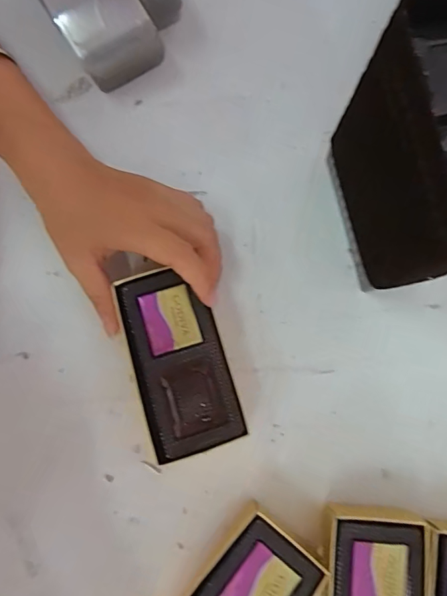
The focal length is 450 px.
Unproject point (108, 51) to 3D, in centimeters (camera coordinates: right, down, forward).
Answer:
(-7.8, -16.8, 30.2)

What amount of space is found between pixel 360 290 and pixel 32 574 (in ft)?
0.914

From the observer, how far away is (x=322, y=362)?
1.019ft

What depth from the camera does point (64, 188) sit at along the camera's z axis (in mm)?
284

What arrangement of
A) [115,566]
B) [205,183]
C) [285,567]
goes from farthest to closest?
[205,183], [115,566], [285,567]

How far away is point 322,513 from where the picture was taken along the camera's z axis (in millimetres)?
292

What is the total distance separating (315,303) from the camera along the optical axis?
1.044ft

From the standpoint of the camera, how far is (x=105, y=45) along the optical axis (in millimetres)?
301

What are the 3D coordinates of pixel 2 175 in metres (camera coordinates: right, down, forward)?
(-0.161, -0.090, 0.331)

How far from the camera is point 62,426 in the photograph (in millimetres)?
300

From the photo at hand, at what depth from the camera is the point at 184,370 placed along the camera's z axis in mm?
283

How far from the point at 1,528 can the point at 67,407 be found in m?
0.079

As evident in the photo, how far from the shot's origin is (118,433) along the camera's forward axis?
11.89 inches

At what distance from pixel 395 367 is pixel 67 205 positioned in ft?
0.803

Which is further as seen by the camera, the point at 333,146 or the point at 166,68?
the point at 166,68

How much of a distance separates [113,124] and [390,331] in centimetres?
25.5

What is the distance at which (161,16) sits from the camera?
322 mm

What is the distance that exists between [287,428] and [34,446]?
6.45 inches

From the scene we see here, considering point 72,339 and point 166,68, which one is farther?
point 166,68

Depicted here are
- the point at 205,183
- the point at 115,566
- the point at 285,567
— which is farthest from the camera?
the point at 205,183

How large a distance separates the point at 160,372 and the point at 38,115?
0.616 ft

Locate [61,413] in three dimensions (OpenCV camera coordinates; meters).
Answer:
(-0.105, 0.075, 0.301)

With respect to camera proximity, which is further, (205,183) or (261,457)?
(205,183)
